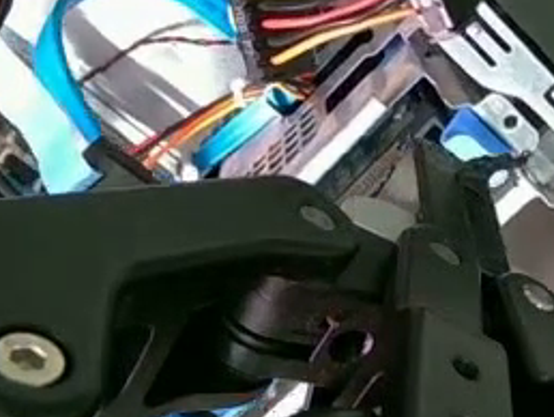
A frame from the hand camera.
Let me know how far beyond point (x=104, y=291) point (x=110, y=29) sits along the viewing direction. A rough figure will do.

10 inches

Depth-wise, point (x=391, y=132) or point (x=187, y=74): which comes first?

point (x=391, y=132)

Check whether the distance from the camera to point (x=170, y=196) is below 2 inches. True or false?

false

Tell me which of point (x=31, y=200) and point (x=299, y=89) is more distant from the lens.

point (x=299, y=89)

